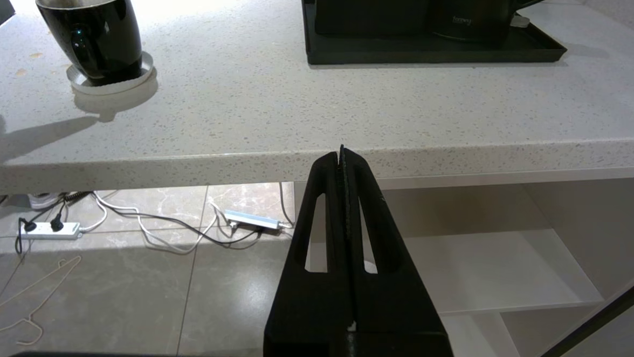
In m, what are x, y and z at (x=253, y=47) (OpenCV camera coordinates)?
(-0.093, -0.189, 0.490)

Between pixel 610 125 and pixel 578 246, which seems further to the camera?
pixel 578 246

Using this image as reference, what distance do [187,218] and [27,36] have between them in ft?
2.77

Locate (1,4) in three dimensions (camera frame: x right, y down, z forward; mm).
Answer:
(-527, -290, 552)

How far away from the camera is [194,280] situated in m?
1.12

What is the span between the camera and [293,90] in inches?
15.90

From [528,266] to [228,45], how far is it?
648 millimetres

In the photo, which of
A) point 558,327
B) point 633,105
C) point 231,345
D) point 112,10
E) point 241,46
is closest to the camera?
point 112,10

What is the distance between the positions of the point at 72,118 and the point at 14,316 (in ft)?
3.52

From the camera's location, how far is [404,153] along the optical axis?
32.9cm

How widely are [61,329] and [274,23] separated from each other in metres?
1.10

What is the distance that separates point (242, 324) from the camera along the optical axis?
102.9 centimetres

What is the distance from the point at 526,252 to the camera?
0.66m

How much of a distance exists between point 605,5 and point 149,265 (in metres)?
1.35

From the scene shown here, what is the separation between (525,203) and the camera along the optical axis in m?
0.73

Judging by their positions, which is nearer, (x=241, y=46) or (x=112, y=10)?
(x=112, y=10)

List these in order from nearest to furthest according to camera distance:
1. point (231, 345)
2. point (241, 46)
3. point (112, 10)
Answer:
point (112, 10) < point (241, 46) < point (231, 345)

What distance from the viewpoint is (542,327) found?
0.81 m

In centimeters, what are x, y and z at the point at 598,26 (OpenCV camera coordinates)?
(46.3, -25.1, 56.3)

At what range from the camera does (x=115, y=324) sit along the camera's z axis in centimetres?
102.4

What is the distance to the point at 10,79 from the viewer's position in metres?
0.42

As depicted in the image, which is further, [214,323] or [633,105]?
[214,323]

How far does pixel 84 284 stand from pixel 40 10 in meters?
1.05
